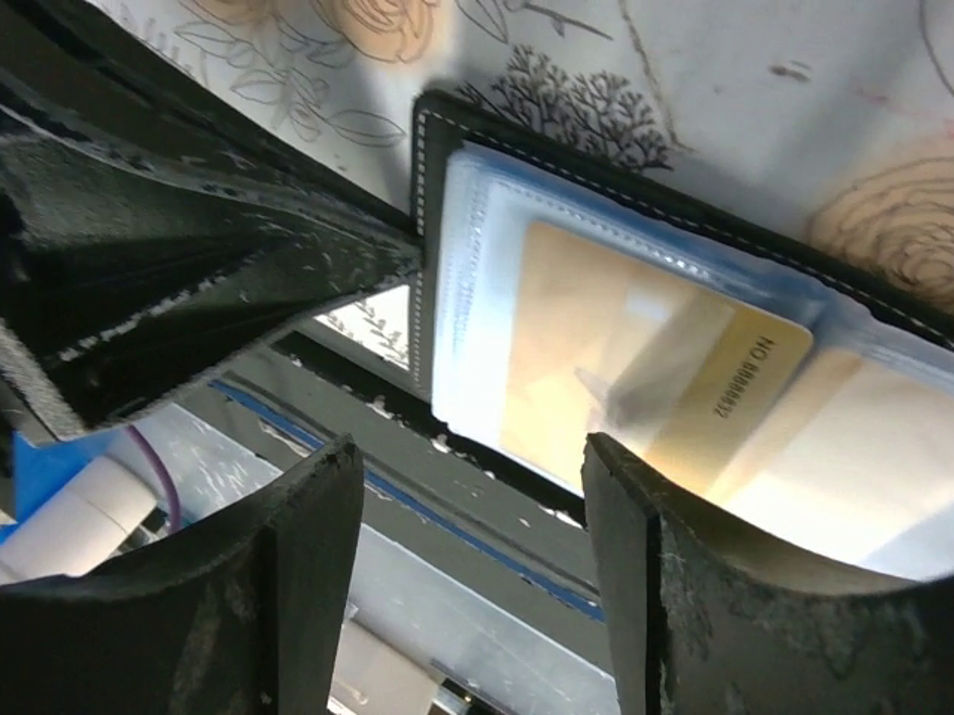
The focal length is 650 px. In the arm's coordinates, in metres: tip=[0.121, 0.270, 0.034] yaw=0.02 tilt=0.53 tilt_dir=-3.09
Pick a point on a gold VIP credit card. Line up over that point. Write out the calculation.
Gold VIP credit card: pixel (656, 364)
Spot straight below the gripper: (516, 380)
Offset right in the picture ≈ 0.031 m
Offset up in the picture ≈ 0.025 m
Picture right, in the arm's axes = (cos(yaw), sin(yaw)) = (cos(0.02), sin(0.02)) = (1.000, 0.020)
Picture up, in the arm's axes = (-sin(yaw), cos(yaw)) = (-0.020, 1.000)
Move = offset right * picture right + offset up * picture up = 0.031 * (1.000, 0.020) + 0.025 * (-0.020, 1.000) = (0.030, 0.026) m
New position = tip + move = (0.121, 0.270) + (0.030, 0.026) = (0.151, 0.296) m
Distance to move = sqrt(0.030^2 + 0.026^2) = 0.040 m
Lined up before moving (within 0.02 m)? 0.040 >= 0.02, so no
